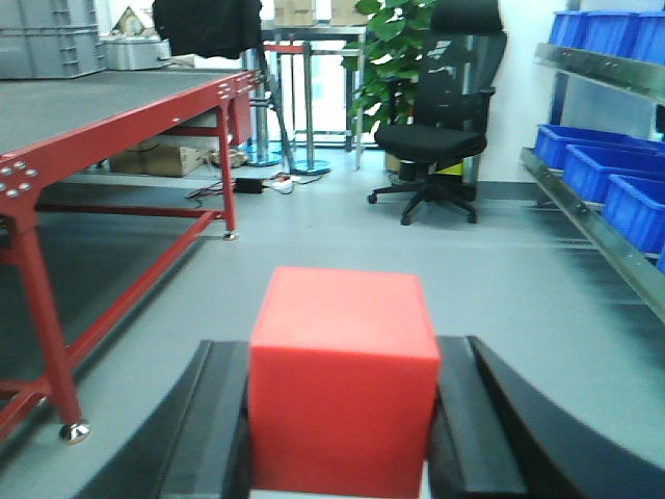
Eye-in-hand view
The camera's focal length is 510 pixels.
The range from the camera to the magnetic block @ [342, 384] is 3.9 inches.
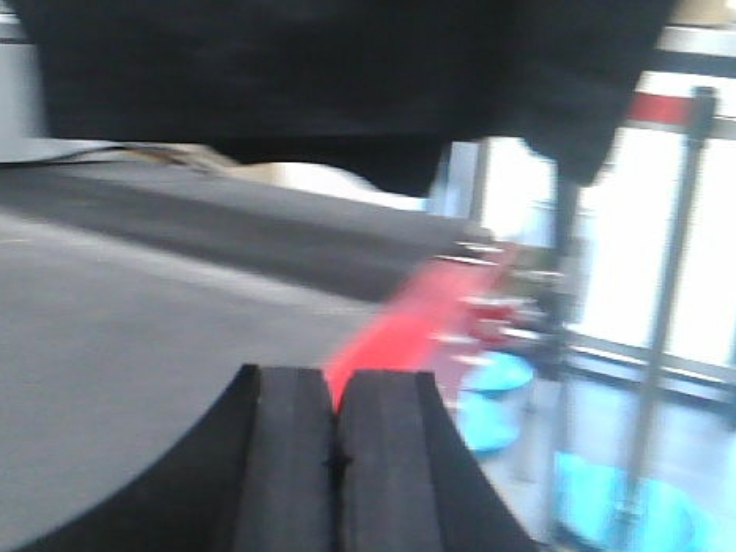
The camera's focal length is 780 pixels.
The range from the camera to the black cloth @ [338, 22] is 25.7 inches.
